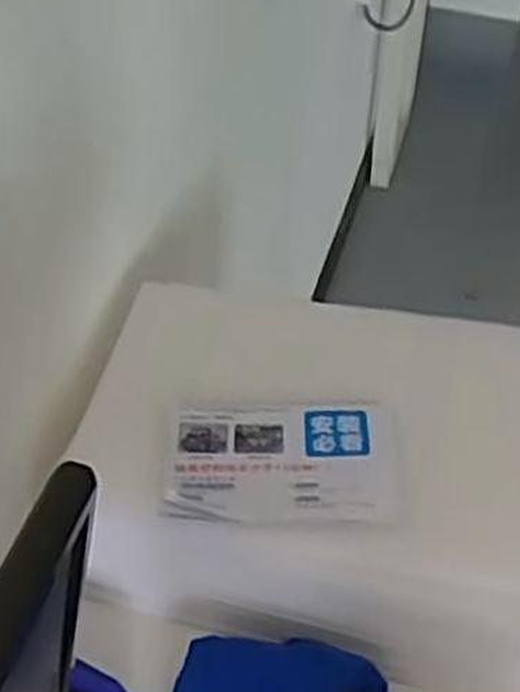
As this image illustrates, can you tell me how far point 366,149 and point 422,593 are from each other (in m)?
1.48

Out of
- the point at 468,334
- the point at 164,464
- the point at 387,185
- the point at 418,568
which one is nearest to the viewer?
the point at 418,568

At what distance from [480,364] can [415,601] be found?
22.5cm

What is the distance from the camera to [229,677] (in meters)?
0.64

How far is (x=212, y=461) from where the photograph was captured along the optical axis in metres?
0.69

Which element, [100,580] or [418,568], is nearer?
[418,568]

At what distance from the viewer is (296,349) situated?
2.656 feet

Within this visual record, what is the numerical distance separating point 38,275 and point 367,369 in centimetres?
29.0

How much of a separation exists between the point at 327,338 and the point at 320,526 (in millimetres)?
204

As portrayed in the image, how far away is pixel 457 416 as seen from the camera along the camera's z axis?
0.79m

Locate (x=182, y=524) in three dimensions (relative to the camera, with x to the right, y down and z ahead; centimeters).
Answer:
(-5.3, 12.3, 65.2)

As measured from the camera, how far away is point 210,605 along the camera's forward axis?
27.12 inches

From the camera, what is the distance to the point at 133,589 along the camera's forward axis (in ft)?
2.28

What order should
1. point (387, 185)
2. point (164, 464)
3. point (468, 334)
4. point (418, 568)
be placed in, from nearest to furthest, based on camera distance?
point (418, 568)
point (164, 464)
point (468, 334)
point (387, 185)

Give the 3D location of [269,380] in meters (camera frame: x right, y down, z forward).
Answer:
(0.008, 0.030, 0.814)

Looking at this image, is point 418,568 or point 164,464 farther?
point 164,464

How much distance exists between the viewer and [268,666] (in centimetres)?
63.8

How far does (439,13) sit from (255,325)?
157.9 cm

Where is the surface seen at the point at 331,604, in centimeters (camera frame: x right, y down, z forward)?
(5.0, 18.0, 65.3)

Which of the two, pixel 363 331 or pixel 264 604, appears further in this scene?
pixel 363 331

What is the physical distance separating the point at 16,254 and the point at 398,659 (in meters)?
0.45

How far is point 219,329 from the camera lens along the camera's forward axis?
811 mm

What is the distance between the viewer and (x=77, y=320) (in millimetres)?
848
